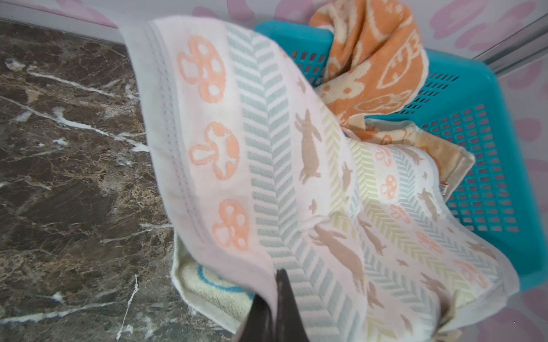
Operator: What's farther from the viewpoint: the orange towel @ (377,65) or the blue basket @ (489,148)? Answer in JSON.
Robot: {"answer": "blue basket"}
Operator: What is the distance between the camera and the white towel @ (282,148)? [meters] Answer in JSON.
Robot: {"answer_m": 0.120}
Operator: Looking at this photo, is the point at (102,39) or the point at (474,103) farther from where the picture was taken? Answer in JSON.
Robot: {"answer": "point at (474,103)"}
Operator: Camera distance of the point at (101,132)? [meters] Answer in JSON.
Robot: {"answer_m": 0.217}
